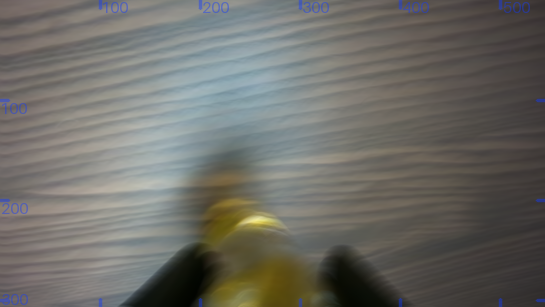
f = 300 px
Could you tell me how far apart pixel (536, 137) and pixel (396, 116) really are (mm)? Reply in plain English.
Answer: 118 millimeters
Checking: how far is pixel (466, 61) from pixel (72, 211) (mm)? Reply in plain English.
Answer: They're about 293 millimeters apart.
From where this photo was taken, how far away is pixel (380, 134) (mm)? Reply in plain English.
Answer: That's 218 millimeters.
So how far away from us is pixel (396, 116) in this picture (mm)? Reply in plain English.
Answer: Around 220 millimeters.
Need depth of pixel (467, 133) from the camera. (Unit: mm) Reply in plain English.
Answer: Close to 230 millimeters.
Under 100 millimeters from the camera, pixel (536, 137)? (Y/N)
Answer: N
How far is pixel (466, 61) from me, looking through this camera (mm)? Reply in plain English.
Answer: I'd say 229 millimeters.
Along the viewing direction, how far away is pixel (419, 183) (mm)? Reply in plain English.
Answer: Its depth is about 224 millimeters.
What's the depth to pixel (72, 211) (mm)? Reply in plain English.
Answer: Looks like 185 millimeters.
